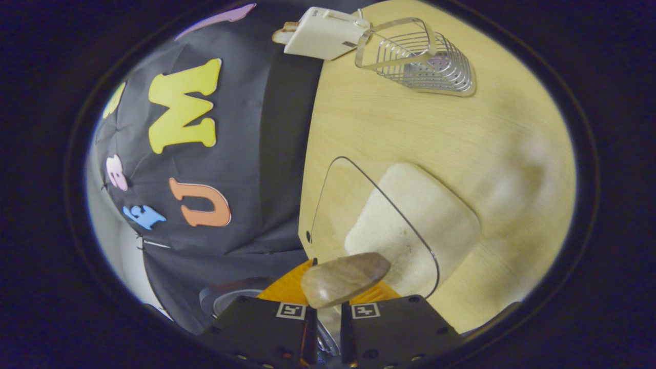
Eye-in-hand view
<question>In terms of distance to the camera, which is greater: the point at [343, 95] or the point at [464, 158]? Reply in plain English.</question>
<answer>That would be the point at [343, 95].</answer>
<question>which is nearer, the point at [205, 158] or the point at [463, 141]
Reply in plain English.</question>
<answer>The point at [463, 141] is the nearer one.</answer>
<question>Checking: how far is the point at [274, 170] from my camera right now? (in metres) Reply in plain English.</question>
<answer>The depth is 0.663m.</answer>
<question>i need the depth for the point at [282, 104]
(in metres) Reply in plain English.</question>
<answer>The camera is 0.479m from the point at [282, 104].</answer>
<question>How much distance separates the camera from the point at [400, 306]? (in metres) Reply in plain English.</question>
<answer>That's 0.068m.</answer>
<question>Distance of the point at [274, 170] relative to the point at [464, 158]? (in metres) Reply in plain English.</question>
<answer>They're about 0.642m apart.</answer>
